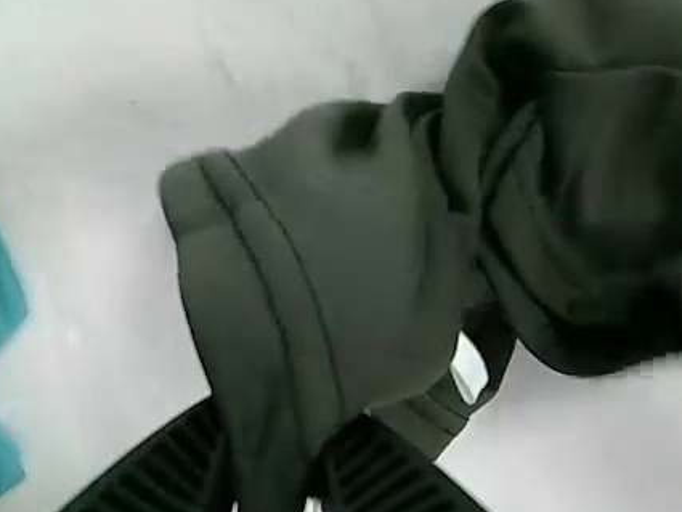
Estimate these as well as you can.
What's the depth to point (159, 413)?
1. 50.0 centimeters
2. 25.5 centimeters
2.
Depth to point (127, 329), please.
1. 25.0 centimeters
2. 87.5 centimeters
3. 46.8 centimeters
1.
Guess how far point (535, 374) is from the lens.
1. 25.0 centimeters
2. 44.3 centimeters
1.
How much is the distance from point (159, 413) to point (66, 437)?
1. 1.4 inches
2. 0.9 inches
1.
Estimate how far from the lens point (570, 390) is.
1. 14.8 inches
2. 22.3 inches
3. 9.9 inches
3.
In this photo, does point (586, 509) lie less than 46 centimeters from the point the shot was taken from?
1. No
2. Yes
2.
